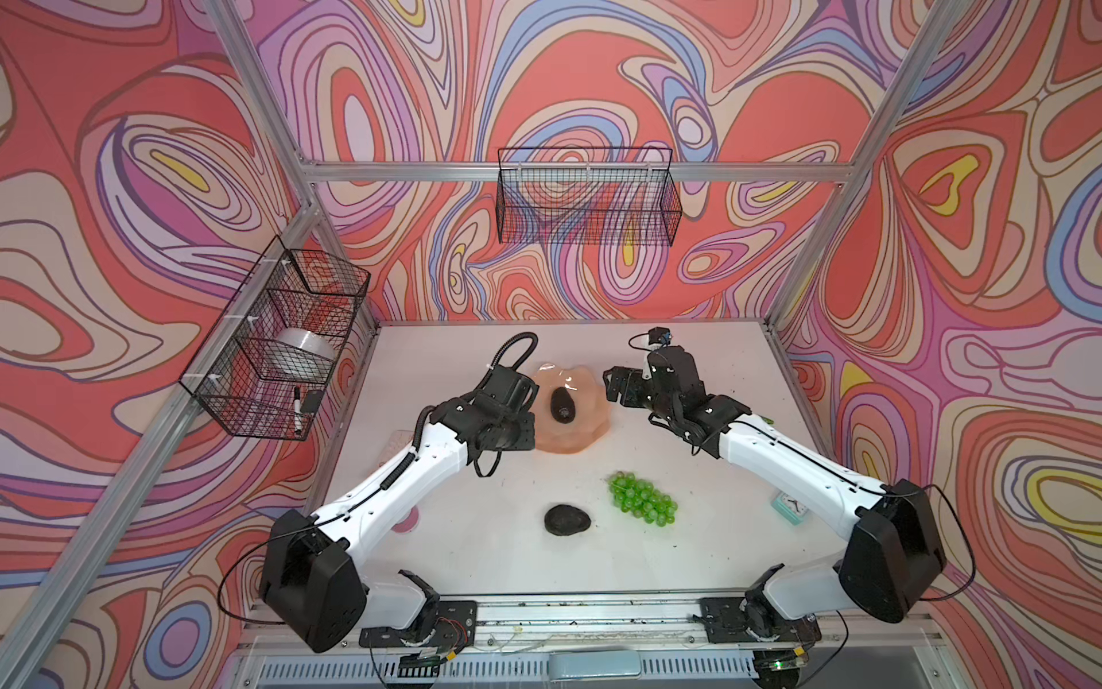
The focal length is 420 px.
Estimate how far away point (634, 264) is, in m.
1.142
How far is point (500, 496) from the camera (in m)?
0.915
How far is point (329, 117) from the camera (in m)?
0.845
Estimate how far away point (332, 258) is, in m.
0.838
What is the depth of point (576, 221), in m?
1.040
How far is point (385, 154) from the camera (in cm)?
90.7
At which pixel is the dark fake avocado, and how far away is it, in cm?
(562, 519), 82.1 cm
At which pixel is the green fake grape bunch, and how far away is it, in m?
(639, 498), 0.852 m
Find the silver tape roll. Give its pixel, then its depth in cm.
(305, 340), 75.4 cm
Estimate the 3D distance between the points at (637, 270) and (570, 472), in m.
0.577
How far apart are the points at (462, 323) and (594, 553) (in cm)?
75.1
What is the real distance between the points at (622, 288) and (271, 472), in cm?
94.1
